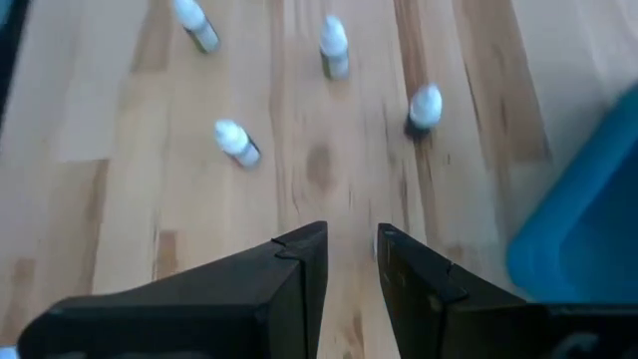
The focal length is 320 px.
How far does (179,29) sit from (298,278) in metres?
0.272

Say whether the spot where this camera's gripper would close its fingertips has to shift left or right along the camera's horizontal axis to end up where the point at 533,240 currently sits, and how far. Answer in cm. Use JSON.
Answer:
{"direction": "right", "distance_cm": 11.1}

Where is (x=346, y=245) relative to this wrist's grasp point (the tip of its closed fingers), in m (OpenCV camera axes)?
(0.003, 0.023, 0.096)

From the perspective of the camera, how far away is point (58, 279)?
216 millimetres

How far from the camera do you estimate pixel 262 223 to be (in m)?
0.214

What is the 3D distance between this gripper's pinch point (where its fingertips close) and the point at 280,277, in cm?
5.8

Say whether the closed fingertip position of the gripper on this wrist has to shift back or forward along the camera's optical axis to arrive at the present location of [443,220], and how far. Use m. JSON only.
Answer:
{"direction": "forward", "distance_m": 0.095}

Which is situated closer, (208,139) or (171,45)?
(208,139)

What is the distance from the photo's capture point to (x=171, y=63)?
0.256 meters

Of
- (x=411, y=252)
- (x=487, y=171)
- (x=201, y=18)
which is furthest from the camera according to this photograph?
(x=201, y=18)

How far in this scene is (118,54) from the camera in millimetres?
263

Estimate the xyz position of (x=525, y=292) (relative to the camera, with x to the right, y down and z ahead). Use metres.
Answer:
(0.117, 0.066, 0.188)

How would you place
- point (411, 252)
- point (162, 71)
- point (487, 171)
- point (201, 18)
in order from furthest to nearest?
point (162, 71) > point (201, 18) > point (487, 171) > point (411, 252)

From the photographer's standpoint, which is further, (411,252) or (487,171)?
(487,171)

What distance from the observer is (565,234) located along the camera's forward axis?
188mm

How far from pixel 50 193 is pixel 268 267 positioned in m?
0.258

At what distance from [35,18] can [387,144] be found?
1.065 feet

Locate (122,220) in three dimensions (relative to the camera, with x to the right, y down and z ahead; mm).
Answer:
(-142, 29, 223)

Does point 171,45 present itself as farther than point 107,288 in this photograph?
Yes

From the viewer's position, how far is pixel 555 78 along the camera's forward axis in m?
0.223

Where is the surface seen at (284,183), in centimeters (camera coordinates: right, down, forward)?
(-2.8, 0.3, 22.0)

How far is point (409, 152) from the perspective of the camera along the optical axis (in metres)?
0.218

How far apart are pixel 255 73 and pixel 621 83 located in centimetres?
25.6

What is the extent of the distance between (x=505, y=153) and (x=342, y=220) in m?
0.116

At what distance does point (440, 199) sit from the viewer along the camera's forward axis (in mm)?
208

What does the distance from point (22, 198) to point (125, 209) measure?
8.2cm

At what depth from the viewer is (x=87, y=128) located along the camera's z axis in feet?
0.810
